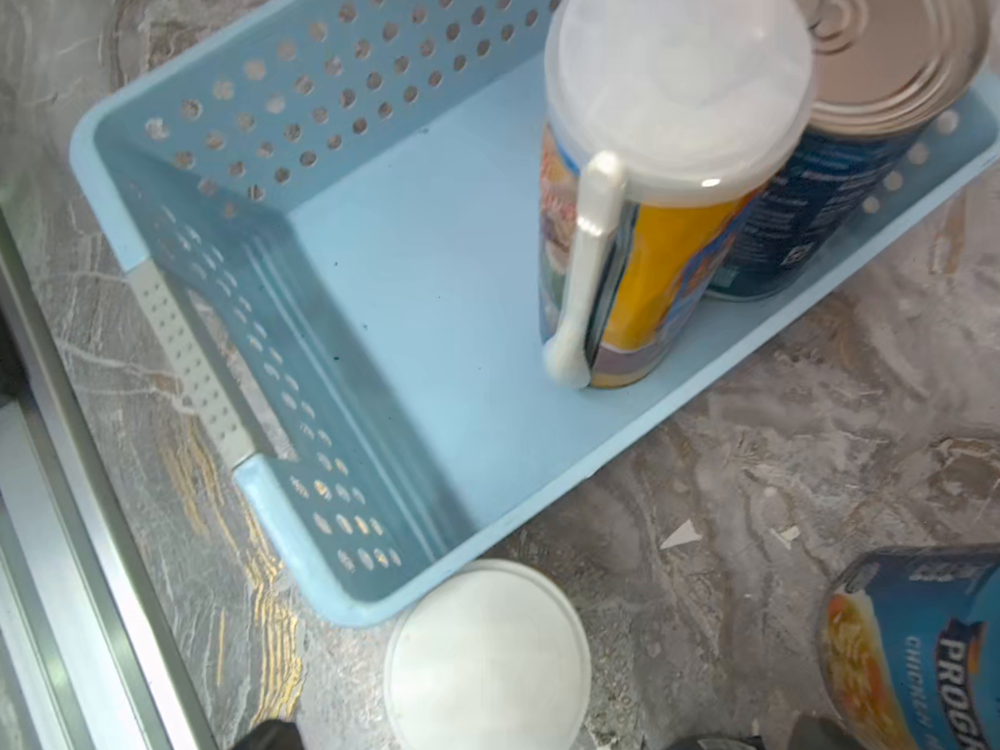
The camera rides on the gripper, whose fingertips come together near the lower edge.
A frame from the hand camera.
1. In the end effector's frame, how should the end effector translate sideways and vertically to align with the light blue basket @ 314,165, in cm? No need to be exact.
Aligning the claw with the light blue basket @ 314,165 in gripper coordinates takes 12 cm to the left and 8 cm up.
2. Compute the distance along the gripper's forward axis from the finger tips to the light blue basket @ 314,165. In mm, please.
About 231 mm along the axis.
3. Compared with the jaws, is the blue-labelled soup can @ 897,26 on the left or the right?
It's right for the blue-labelled soup can @ 897,26.
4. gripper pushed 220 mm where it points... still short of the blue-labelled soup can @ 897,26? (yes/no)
No
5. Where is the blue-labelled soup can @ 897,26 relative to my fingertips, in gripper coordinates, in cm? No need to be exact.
The gripper should go 11 cm to the right, 12 cm up and 15 cm forward.
